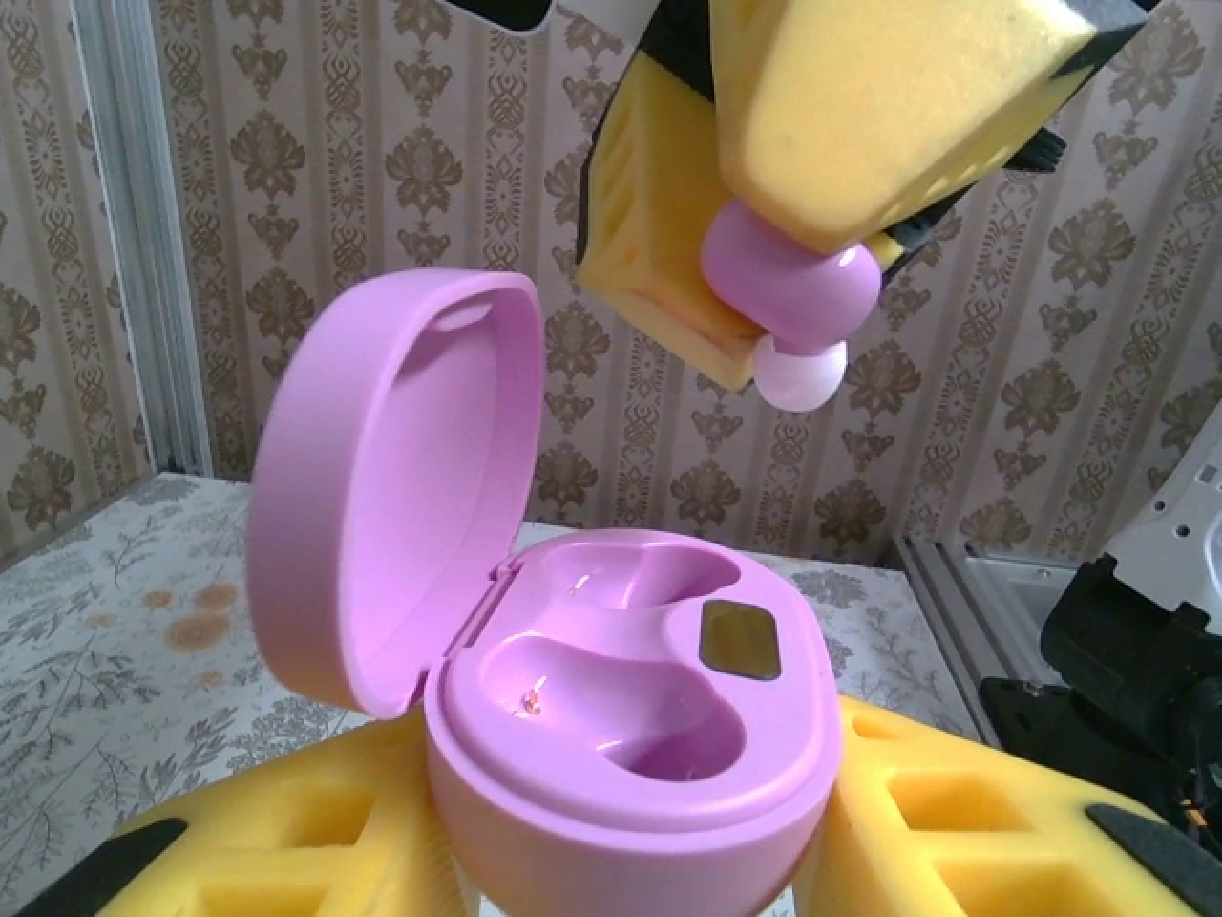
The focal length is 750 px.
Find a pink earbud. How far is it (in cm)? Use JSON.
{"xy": [808, 297], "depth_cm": 8.2}
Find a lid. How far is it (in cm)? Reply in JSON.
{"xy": [333, 524], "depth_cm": 6.3}
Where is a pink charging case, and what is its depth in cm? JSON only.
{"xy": [625, 686], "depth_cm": 8.3}
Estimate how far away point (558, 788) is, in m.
0.066
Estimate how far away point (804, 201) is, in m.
0.076
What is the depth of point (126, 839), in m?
0.066
